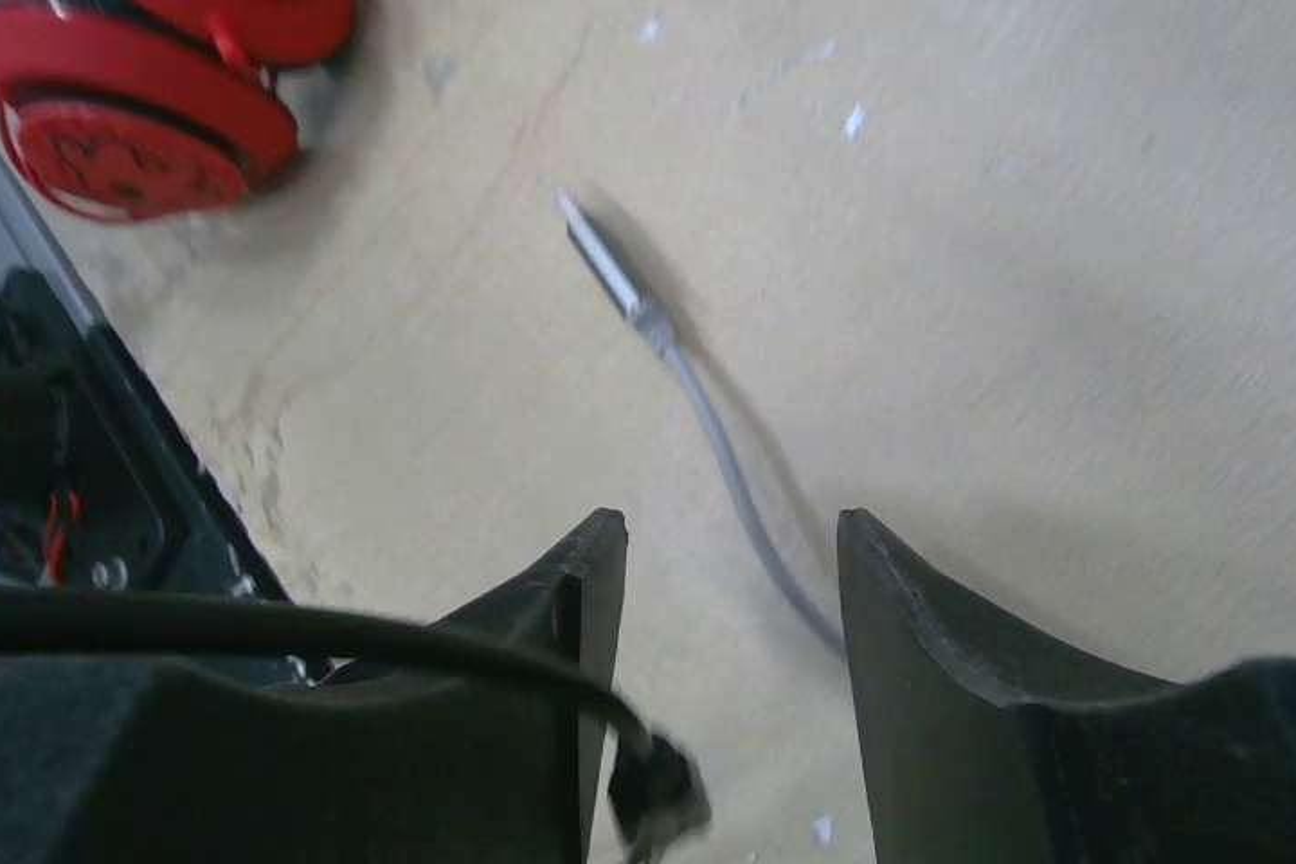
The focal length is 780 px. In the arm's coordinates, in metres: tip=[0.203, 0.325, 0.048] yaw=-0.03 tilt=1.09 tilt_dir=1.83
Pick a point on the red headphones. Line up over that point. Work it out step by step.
Red headphones: at (143, 116)
Going straight down, the gripper lands at: (815, 527)
Gap right in the image ≈ -0.187 m
Gap up in the image ≈ 0.123 m
Image right, in the arm's axes = (cos(yaw), sin(yaw)) = (cos(-0.03), sin(-0.03)) = (1.000, -0.030)
Image up, in the arm's axes = (-sin(yaw), cos(yaw)) = (0.030, 1.000)
Move = gap right × image right + gap up × image up = -0.187 × (1.000, -0.030) + 0.123 × (0.030, 1.000) = (-0.183, 0.129) m
New position = tip + move = (0.203, 0.325) + (-0.183, 0.129) = (0.020, 0.454) m
Distance to move = √((-0.183)² + 0.129²) = 0.224 m
Already lined up (within 0.02 m)? 0.224 ≥ 0.02, so no
